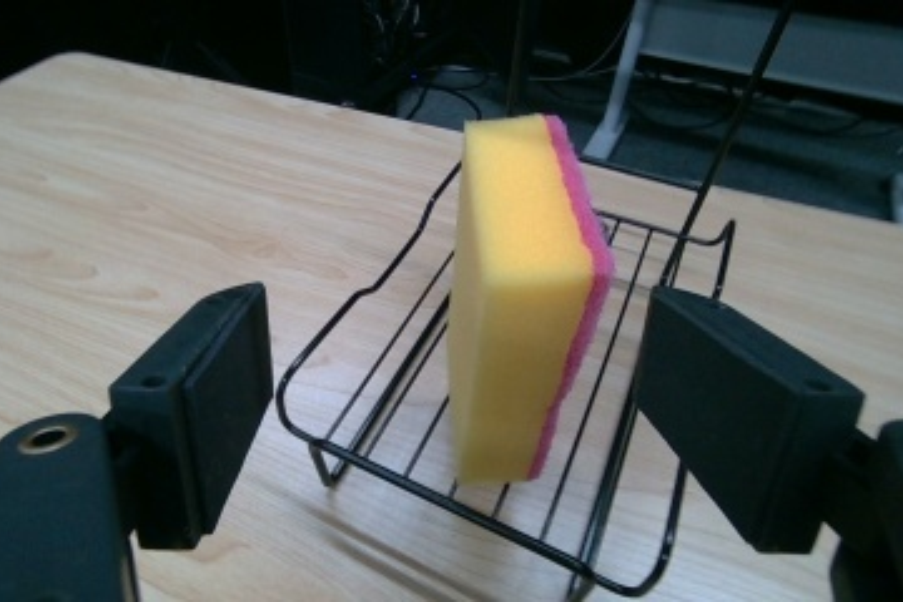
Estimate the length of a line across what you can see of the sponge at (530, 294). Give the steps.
True span: about 12.1 cm
Opposite edges: (515, 479), (546, 117)
Span in pixels = sqrt((546 - 515)^2 + (479 - 117)^2) = 363 px
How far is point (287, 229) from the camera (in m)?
0.358
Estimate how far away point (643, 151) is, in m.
1.580
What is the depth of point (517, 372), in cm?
14.6
